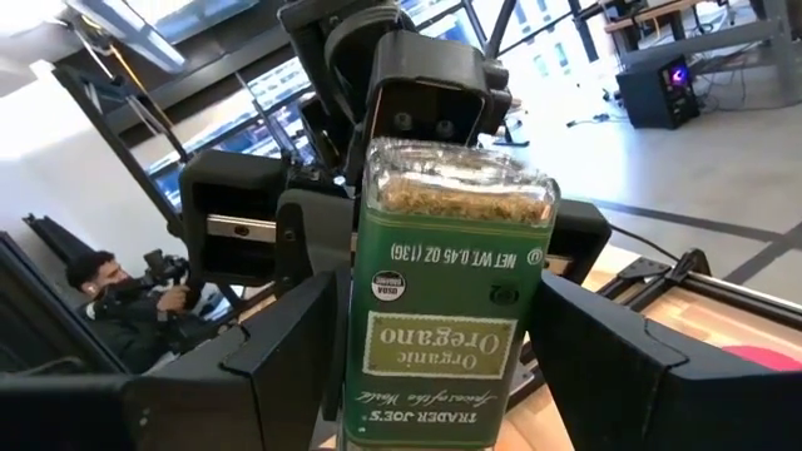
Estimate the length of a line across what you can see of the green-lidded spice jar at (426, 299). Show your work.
Actual span ≈ 3.9 cm
Endpoints: (353, 292), (529, 310)
Span in the image = √((529 - 353)² + (310 - 292)²) = 177 px
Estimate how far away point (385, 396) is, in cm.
9.6
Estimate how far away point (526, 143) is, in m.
4.634
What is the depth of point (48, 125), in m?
3.180
